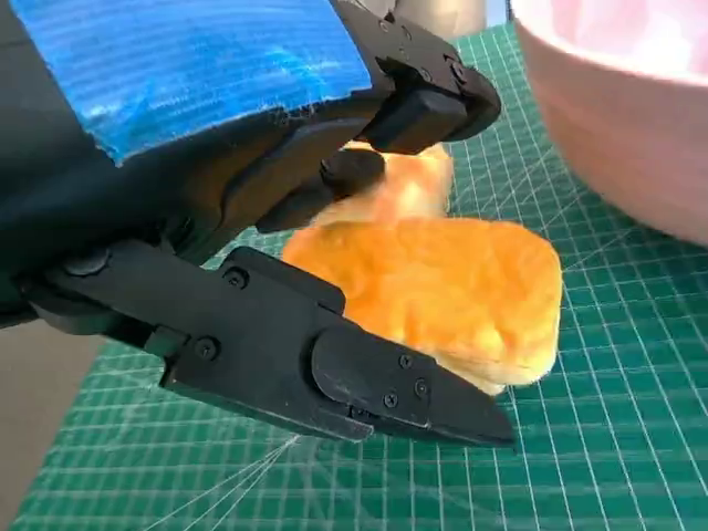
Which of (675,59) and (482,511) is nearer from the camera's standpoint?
(482,511)

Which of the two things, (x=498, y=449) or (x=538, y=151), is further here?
(x=538, y=151)

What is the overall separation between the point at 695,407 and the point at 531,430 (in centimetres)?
5.2

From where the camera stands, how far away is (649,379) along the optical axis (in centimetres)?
14.9

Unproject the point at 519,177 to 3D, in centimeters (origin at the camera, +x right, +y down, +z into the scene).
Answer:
(9.1, -4.9, 23.6)

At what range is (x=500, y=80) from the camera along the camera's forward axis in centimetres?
30.7

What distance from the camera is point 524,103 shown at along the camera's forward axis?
28.0 centimetres

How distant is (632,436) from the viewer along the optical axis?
0.140m

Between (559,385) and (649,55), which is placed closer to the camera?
(559,385)

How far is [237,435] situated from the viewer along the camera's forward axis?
7.15 inches

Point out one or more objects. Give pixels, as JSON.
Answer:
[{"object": "bread", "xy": [443, 293]}]

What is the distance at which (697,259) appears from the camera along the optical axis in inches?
6.82

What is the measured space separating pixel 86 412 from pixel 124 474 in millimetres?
48

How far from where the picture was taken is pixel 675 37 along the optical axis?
22.6cm

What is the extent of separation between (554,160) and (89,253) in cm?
23.6

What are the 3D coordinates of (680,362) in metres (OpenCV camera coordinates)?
(0.115, 0.033, 0.150)

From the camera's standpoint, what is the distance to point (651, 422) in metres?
0.141

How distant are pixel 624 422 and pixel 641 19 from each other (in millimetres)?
204
